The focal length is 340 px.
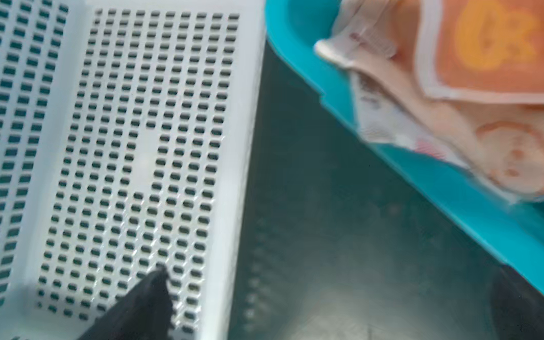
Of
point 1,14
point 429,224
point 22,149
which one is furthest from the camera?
point 22,149

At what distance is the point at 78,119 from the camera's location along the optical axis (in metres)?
0.35

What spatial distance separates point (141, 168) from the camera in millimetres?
326

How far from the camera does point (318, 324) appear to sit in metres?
0.28

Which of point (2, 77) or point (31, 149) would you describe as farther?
point (31, 149)

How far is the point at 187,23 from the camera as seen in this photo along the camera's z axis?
311 millimetres

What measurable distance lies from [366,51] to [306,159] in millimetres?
114

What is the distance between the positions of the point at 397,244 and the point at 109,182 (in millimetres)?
251

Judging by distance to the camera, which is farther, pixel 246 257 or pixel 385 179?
pixel 246 257

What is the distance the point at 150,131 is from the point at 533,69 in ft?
0.98

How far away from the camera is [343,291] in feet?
0.89

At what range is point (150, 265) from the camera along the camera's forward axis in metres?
0.32

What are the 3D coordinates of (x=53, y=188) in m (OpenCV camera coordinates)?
(-0.196, 0.011, 0.355)

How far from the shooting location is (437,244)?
0.25 meters

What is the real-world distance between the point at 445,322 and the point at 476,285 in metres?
0.03

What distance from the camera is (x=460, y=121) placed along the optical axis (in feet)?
0.55

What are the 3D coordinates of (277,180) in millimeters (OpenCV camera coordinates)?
(7, 6, 287)

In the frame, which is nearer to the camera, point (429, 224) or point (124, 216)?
point (429, 224)

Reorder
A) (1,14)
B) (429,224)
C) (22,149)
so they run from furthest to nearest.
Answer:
(22,149) → (1,14) → (429,224)

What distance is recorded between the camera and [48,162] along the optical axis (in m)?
0.36

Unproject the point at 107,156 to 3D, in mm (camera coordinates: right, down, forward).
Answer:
(-145, -15, 338)

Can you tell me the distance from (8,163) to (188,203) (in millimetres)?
157

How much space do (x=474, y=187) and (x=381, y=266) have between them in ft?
0.41
